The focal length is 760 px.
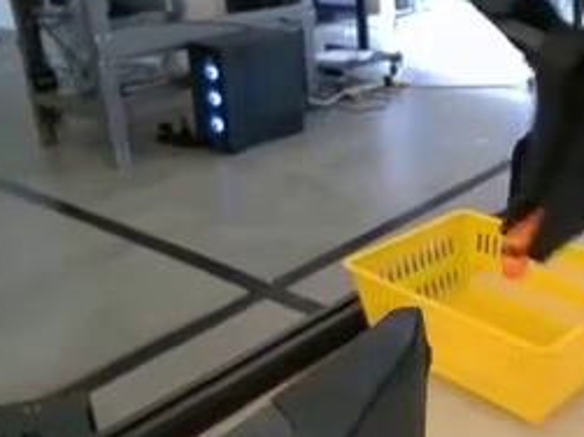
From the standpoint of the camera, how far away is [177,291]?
2419 mm

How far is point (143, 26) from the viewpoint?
3.44m

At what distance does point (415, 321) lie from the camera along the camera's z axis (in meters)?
0.10

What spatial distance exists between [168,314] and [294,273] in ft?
1.31

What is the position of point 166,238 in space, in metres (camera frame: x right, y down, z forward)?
(-0.410, 0.068, 2.780)

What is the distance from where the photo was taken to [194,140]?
12.440 ft

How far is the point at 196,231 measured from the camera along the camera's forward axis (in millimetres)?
2829

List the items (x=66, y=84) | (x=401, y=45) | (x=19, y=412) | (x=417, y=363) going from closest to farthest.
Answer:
(x=417, y=363)
(x=19, y=412)
(x=66, y=84)
(x=401, y=45)

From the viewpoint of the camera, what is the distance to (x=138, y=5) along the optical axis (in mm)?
3576

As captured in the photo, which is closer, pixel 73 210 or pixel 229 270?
pixel 229 270

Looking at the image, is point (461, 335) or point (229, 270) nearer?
point (461, 335)

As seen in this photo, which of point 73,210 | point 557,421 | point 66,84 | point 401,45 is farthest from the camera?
point 401,45

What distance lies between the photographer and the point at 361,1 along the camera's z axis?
4.30 meters

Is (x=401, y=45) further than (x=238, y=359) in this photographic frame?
Yes

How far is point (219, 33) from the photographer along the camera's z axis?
349.7cm

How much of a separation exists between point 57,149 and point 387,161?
5.017 ft

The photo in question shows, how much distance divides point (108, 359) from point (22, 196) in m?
1.41

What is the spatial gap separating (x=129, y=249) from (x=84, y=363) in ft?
2.31

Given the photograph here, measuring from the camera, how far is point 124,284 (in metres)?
2.50

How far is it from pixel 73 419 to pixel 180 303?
4.646ft

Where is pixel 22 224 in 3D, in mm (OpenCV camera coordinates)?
(-945, 20, 3044)

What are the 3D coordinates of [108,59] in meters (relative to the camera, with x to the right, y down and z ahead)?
(-0.723, -0.657, 3.354)

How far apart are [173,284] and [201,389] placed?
81.47 inches
